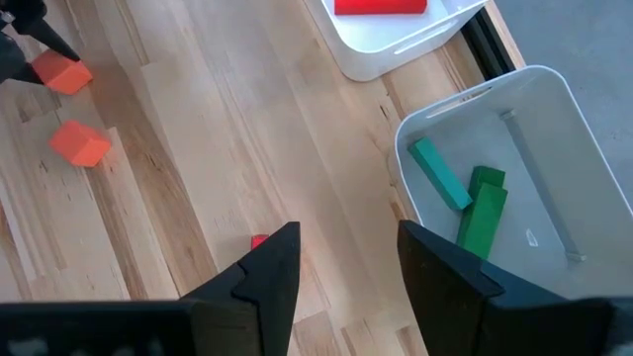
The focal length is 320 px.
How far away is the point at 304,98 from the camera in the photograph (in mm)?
325

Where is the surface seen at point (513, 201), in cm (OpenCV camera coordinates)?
(18.5, 2.2, 30.9)

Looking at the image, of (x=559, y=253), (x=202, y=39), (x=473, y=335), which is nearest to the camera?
(x=473, y=335)

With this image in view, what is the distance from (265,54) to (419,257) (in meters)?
0.30

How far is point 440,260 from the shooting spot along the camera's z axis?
7.5cm

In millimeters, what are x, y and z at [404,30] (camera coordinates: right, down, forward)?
(84, -154, 330)

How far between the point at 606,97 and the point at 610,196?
4.624 feet

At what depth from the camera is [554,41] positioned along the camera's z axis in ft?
4.24

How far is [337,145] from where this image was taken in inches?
12.59

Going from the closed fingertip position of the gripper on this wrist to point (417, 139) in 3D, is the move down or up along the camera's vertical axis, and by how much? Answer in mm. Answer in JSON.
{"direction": "up", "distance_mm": 55}

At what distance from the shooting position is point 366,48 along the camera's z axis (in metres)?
0.33

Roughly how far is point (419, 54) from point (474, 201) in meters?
0.15

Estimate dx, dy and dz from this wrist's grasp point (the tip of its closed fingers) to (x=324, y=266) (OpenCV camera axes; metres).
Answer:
(-0.009, 0.066, 0.199)

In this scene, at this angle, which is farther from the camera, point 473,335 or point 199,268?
point 199,268

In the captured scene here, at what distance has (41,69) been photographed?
300mm

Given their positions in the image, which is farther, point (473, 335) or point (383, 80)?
point (383, 80)

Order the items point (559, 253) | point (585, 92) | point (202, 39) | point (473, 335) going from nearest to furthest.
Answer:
point (473, 335), point (559, 253), point (202, 39), point (585, 92)

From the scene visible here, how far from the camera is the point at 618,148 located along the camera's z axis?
124.9 cm

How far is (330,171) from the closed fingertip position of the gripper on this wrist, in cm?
21.0

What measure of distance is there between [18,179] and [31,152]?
0.03 m

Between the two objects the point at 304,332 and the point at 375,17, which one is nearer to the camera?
the point at 304,332

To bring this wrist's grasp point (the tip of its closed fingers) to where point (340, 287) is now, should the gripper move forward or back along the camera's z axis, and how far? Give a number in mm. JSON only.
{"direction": "forward", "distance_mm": 197}

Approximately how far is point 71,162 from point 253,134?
16.8 cm

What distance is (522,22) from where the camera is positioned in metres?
1.30

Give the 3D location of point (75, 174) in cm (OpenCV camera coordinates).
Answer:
(-24.9, -0.4, 31.9)

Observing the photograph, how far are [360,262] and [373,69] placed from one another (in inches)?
7.17

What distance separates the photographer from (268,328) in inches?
2.61
